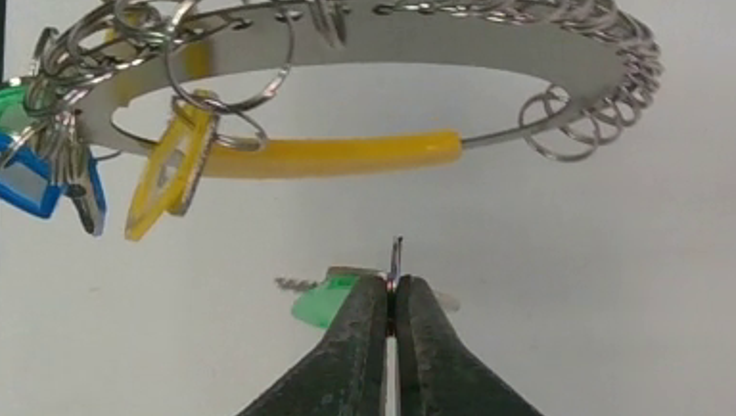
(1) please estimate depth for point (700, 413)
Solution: 46.1 centimeters from the camera.
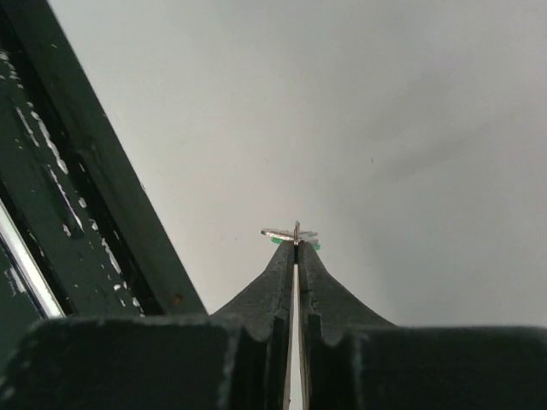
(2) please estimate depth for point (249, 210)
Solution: 27.9 centimeters from the camera.
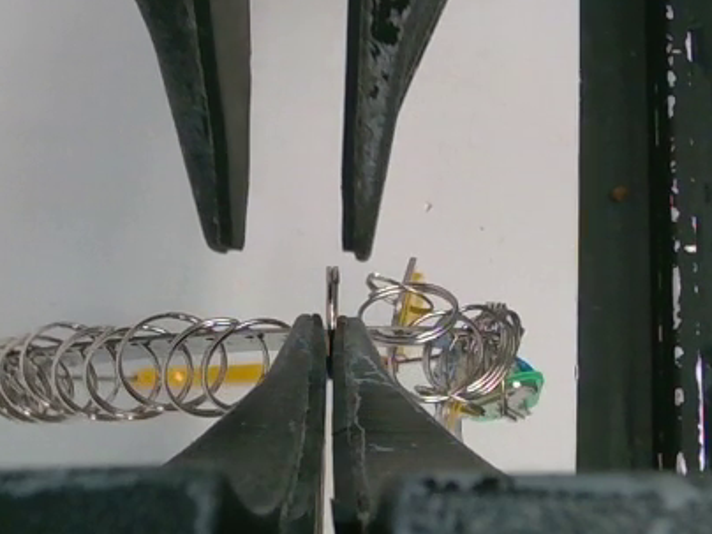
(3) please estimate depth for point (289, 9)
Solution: 40.1 centimeters from the camera.
